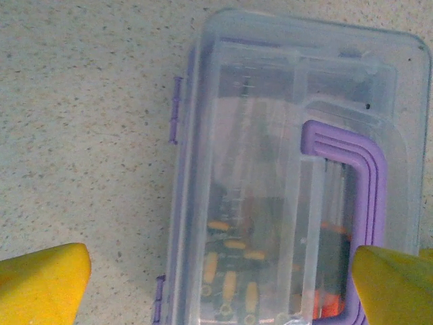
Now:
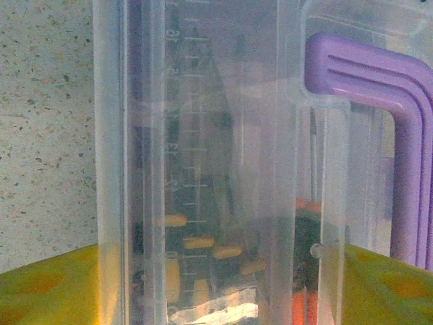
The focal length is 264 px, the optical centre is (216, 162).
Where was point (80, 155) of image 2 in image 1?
[149, 165]
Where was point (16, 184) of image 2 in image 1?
[108, 180]
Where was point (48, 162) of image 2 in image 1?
[128, 168]
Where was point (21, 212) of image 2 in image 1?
[108, 200]
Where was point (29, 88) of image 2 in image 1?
[123, 117]
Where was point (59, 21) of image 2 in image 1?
[147, 74]
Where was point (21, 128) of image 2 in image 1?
[115, 143]
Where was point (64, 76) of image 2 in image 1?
[145, 110]
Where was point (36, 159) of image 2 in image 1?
[122, 165]
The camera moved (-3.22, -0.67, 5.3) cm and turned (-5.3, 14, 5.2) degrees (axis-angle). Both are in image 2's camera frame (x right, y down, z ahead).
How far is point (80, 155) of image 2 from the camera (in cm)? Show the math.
In image 1: (149, 165)
Lens distortion: small
Without the rotation = (149, 165) rotated by (5.3, -14, -5.2) degrees = (73, 149)
Disparity in x = 73 - 80 = -7 px, too small to triangulate
Estimated depth ≈ 17.9 cm
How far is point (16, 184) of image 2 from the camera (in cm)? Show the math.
In image 1: (108, 180)
Lens distortion: small
Without the rotation = (108, 180) rotated by (5.3, -14, -5.2) degrees = (25, 171)
Disparity in y = 171 - 184 = -13 px
Pixels from centre = 171 - 162 = 9 px
Depth = (focal length × move down - pixels from centre × move ahead) / disparity = (264 × (-0.67) - 9 × 5.3) / (-13) = (-176.88 - 47.7) / (-13) = -224.58 / (-13) = 17.3 cm
